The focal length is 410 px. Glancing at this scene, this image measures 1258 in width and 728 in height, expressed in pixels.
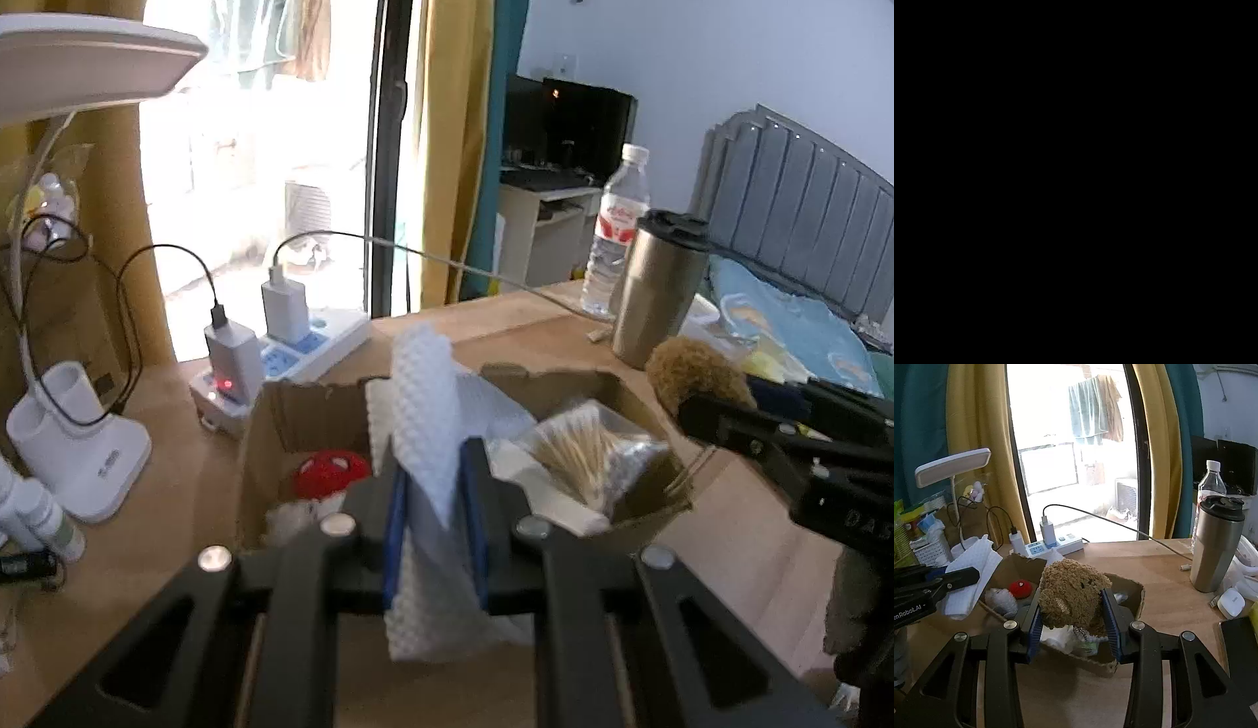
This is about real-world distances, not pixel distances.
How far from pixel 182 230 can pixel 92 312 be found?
6.044 ft

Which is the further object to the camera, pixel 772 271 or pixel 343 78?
pixel 772 271

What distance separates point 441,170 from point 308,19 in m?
0.945

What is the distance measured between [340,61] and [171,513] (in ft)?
5.302

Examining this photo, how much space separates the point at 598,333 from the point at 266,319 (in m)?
0.371

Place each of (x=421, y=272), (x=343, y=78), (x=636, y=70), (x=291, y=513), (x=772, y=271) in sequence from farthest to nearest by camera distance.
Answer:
(x=772, y=271), (x=636, y=70), (x=343, y=78), (x=421, y=272), (x=291, y=513)

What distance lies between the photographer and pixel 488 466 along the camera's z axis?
104 millimetres

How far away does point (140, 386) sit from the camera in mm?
314

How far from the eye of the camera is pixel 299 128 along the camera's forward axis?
1.436 meters

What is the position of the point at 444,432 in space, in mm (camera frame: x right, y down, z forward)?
(-1, 19, 111)

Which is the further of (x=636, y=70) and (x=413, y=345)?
(x=636, y=70)

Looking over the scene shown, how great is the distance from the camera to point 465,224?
1039 mm

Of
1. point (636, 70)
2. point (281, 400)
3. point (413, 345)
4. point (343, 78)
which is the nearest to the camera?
point (413, 345)

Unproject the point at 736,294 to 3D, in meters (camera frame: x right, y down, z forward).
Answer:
(1.123, -0.258, 1.257)

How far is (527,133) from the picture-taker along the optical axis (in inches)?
60.53

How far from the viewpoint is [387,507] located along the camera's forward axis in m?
0.086

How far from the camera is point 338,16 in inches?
41.64

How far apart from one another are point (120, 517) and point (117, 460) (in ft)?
0.158

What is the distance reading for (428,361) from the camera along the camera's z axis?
126 millimetres

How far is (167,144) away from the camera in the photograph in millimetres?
1352

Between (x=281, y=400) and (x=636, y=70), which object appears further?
(x=636, y=70)

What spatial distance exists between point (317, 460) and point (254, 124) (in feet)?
5.917

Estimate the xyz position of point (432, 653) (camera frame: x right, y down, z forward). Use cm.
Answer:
(-0.3, 7.7, 8.7)
